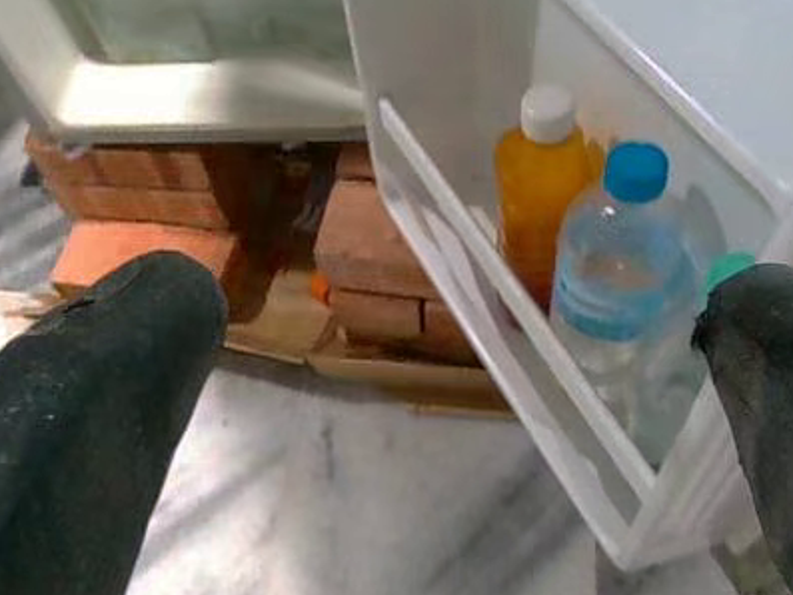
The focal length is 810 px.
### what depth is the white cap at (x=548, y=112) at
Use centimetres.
I'd estimate 42.1 centimetres.

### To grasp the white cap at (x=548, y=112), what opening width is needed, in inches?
The white cap at (x=548, y=112): about 1.1 inches.

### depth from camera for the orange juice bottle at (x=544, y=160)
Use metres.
Looks like 0.438 metres.

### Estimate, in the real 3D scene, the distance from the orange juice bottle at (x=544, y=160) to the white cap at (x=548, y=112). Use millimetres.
They're about 29 millimetres apart.

